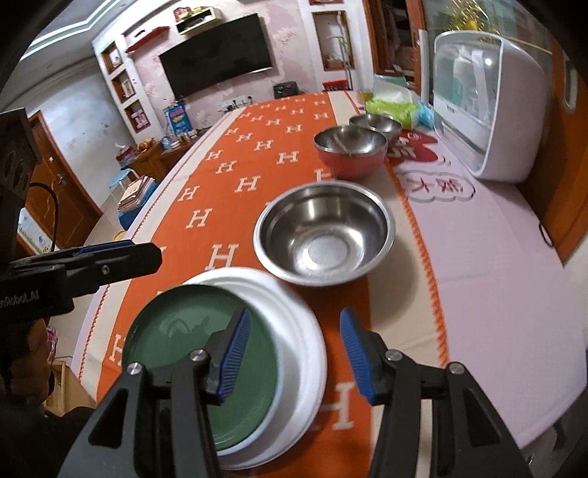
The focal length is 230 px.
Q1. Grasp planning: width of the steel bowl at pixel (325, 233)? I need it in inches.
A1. That'd be about 5.8in.

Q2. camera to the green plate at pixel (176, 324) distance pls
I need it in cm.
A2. That's 21.2cm.

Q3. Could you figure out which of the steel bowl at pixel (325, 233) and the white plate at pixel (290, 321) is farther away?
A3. The steel bowl is the farther one.

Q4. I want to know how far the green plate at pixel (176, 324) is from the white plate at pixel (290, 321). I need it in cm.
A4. I'd say 12.6cm.

